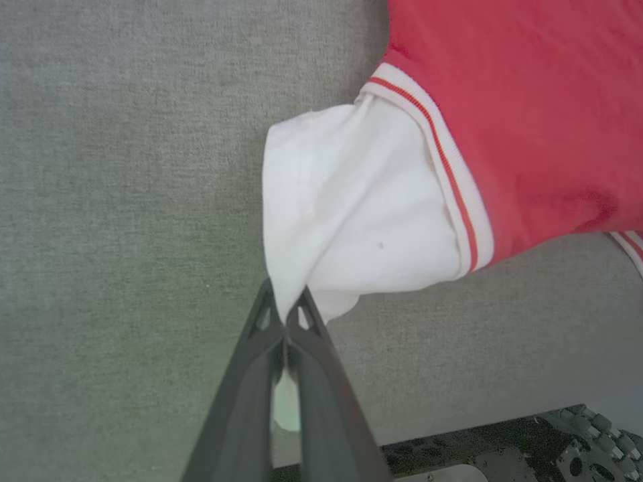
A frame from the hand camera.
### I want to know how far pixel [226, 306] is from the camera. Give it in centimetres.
15.2

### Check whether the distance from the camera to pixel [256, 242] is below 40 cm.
yep

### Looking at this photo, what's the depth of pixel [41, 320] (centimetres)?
13.1

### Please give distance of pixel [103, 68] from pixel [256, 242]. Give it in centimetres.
10.9

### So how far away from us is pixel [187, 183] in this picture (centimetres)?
14.7

